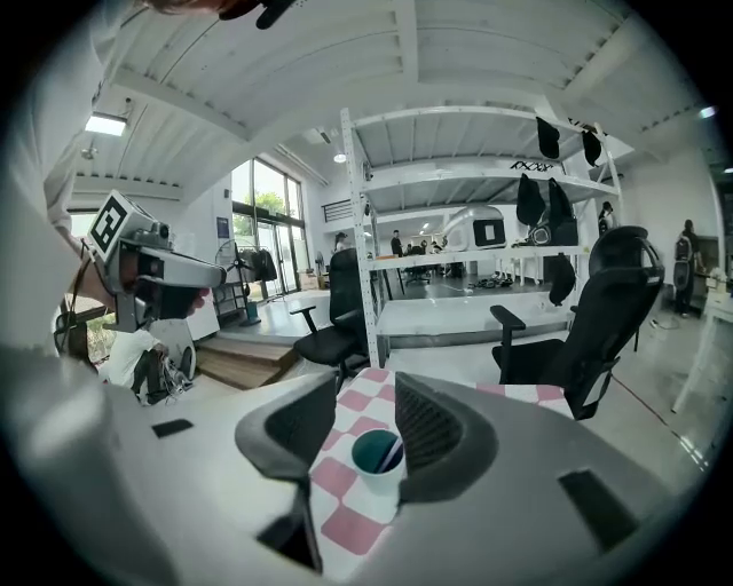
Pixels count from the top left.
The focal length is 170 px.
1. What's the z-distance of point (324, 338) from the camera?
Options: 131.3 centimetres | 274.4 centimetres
131.3 centimetres
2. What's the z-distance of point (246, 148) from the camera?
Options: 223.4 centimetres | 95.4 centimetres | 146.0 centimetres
146.0 centimetres
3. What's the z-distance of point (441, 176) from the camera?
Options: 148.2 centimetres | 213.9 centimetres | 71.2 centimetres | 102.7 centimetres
71.2 centimetres
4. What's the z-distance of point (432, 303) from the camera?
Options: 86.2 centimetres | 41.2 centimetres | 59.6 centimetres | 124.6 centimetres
124.6 centimetres
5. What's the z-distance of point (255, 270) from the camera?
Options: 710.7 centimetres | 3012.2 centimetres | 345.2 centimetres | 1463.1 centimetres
345.2 centimetres
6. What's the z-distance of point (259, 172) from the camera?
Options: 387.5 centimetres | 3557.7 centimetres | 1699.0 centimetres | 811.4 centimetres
387.5 centimetres
